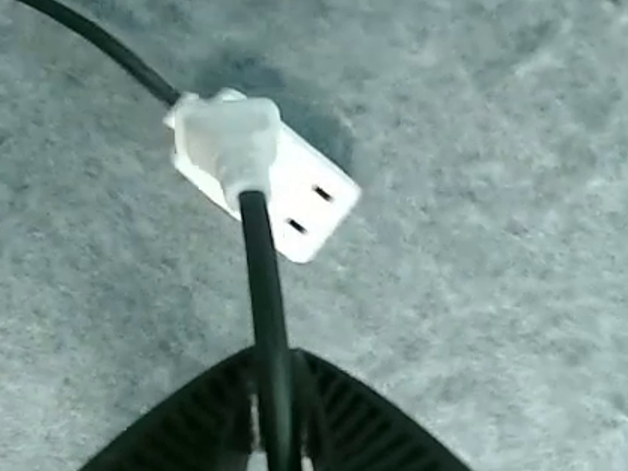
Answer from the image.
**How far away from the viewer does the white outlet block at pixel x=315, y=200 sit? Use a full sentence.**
The estimated depth of the white outlet block at pixel x=315, y=200 from the camera is 19.8 centimetres.

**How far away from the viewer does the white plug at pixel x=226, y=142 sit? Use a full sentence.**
The estimated depth of the white plug at pixel x=226, y=142 from the camera is 14.7 centimetres.

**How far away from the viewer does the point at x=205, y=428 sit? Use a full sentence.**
The estimated depth of the point at x=205, y=428 from the camera is 10.7 centimetres.

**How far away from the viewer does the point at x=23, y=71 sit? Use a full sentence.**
The estimated depth of the point at x=23, y=71 from the camera is 20.4 centimetres.

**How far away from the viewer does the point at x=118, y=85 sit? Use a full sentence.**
The estimated depth of the point at x=118, y=85 from the camera is 20.6 centimetres.

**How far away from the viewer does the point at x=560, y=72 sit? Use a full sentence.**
The estimated depth of the point at x=560, y=72 from the camera is 20.8 centimetres.

